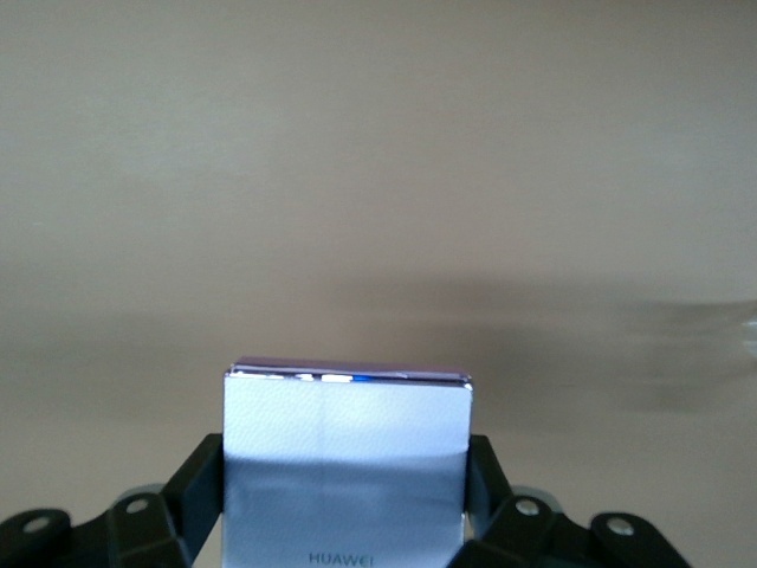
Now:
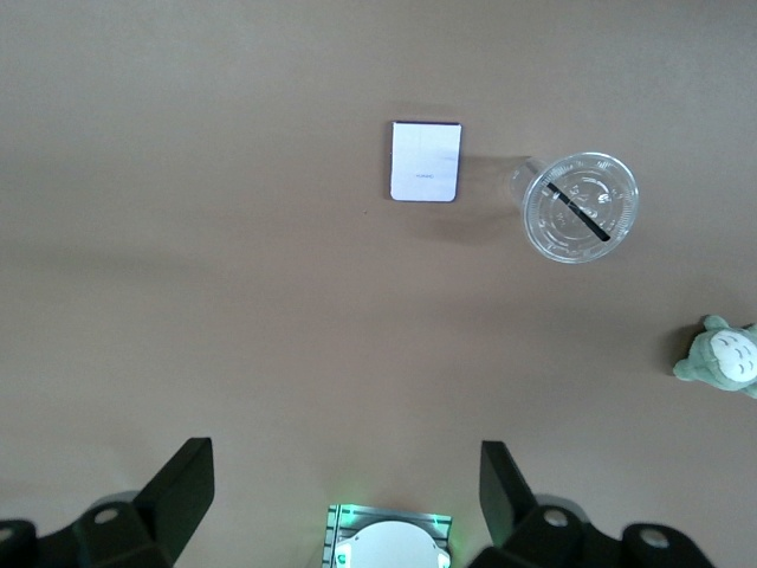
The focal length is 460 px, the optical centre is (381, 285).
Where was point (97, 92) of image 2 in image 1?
[224, 263]
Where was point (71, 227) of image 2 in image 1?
[171, 436]
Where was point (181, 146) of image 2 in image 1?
[330, 321]
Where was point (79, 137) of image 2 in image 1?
[195, 320]
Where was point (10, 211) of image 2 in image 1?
[90, 421]
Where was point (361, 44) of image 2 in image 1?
[564, 183]
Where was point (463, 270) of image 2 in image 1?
[691, 446]
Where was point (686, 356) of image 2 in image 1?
out of view
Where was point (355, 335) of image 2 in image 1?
hidden
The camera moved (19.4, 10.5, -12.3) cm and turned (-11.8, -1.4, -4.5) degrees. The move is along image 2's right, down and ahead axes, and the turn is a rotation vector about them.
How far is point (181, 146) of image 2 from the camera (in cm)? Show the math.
Match in image 1: (330, 321)
Lens distortion: small
With the camera's turn undone = (330, 321) rotated by (11.8, 1.4, 4.5) degrees = (342, 222)
Shift in x = 342 - 181 = 161 px
Pixels from centre = 342 - 381 = -39 px
Depth = (focal length * move right - pixels from centre * move ahead) / shift = (460 * 19.4 - (-39) * (-12.3)) / 161 = (8924 - 479.7) / 161 = 8444.3 / 161 = 52.4 cm
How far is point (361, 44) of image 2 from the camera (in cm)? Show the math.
Match in image 1: (564, 183)
Lens distortion: small
With the camera's turn undone = (564, 183) rotated by (11.8, 1.4, 4.5) degrees = (602, 93)
Shift in x = 602 - 361 = 241 px
Pixels from centre = 602 - 381 = 221 px
Depth = (focal length * move right - pixels from centre * move ahead) / shift = (460 * 19.4 - 221 * (-12.3)) / 241 = (8924 - (-2718.3)) / 241 = 11642.3 / 241 = 48.3 cm
